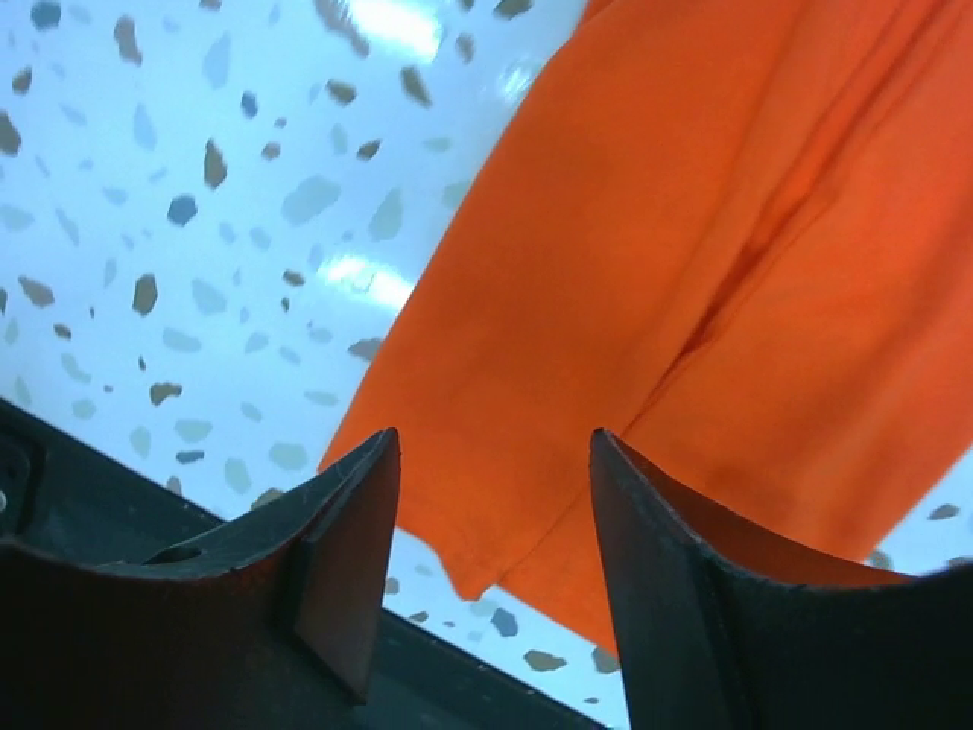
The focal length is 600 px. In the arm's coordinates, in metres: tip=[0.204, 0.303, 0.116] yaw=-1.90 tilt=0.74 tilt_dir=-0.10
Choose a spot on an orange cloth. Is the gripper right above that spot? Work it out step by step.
Orange cloth: at (704, 257)
Where the gripper would land: (544, 381)
Offset right in the picture ≈ 0.059 m
Offset up in the picture ≈ 0.049 m
Picture right, in the arm's axes = (cos(yaw), sin(yaw)) = (cos(-1.90), sin(-1.90)) = (-0.323, -0.946)
Picture up, in the arm's axes = (-sin(yaw), cos(yaw)) = (0.946, -0.323)
Move = offset right × picture right + offset up × picture up = 0.059 × (-0.323, -0.946) + 0.049 × (0.946, -0.323) = (0.027, -0.072) m
New position = tip + move = (0.204, 0.303) + (0.027, -0.072) = (0.231, 0.231) m
Length of the move = √(0.027² + (-0.072)²) = 0.077 m
Lined up (within 0.02 m)? 0.077 ≥ 0.02, so no
